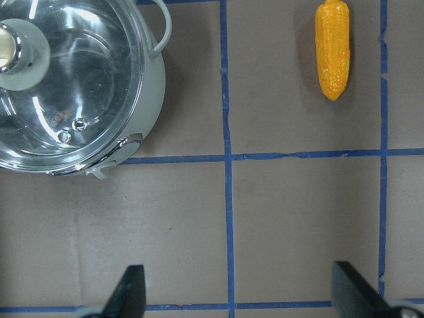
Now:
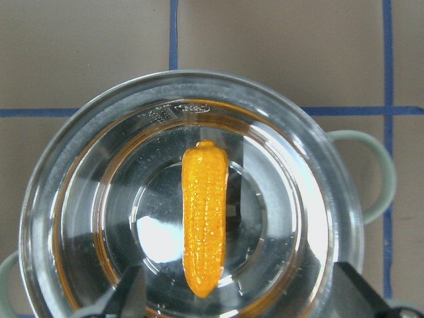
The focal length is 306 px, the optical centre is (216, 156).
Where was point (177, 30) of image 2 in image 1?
out of view
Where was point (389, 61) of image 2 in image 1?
out of view
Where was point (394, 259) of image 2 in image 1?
[228, 108]
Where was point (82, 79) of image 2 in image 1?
out of view
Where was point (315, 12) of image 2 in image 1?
out of view
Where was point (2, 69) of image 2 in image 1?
out of view
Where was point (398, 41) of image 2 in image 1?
out of view
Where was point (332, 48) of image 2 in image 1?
out of view
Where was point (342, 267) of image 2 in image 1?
on the gripper
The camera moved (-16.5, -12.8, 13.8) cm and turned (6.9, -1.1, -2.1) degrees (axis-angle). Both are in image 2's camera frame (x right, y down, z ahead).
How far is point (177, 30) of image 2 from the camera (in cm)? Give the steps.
In image 1: out of view, so can't triangulate
Depth ≈ 34.9 cm
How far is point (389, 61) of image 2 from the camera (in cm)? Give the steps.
In image 1: out of view, so can't triangulate
Depth ≈ 34.0 cm
